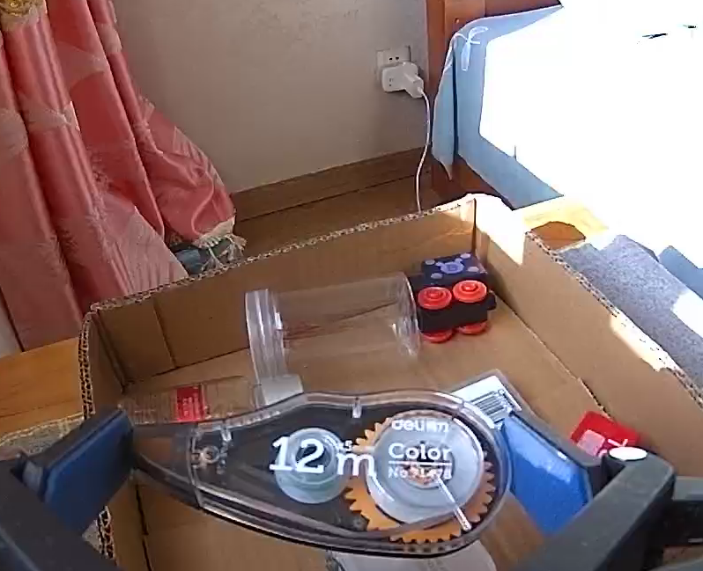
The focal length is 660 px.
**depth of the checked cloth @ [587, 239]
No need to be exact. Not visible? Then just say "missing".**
missing

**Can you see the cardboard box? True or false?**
true

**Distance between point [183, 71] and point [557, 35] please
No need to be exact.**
77 cm

